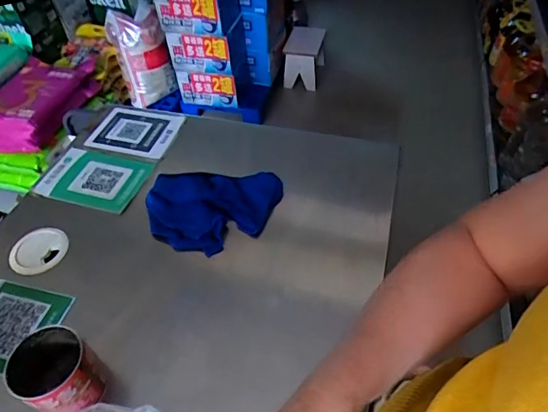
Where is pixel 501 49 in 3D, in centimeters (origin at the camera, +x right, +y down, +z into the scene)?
(104.8, -71.8, 195.7)

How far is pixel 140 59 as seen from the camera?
205.0cm

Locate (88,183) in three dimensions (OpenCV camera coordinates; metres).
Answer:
(-0.268, -0.033, 0.614)

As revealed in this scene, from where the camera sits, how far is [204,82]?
7.078 ft

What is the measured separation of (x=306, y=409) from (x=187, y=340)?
0.235 metres

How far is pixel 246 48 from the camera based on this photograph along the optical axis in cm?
251.1

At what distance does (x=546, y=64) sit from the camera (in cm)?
150.6

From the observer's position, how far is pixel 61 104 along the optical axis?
1.769 meters

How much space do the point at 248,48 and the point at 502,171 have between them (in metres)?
1.613

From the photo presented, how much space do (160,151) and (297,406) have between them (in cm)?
48.4

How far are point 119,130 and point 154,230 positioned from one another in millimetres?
236

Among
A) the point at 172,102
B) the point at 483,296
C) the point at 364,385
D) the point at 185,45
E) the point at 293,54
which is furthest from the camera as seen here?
the point at 293,54

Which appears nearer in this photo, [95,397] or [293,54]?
[95,397]

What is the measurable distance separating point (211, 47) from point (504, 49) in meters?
1.338

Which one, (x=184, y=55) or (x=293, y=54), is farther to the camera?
(x=293, y=54)

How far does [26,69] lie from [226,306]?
135.3 centimetres

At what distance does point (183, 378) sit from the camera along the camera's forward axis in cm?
43.4

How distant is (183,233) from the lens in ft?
1.757

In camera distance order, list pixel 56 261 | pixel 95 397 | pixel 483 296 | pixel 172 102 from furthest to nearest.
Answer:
pixel 172 102
pixel 56 261
pixel 95 397
pixel 483 296

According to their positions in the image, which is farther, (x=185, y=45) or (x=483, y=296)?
(x=185, y=45)

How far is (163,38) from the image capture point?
1.968m

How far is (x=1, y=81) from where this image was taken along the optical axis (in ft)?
5.309

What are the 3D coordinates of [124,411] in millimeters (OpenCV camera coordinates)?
(-137, 187, 388)
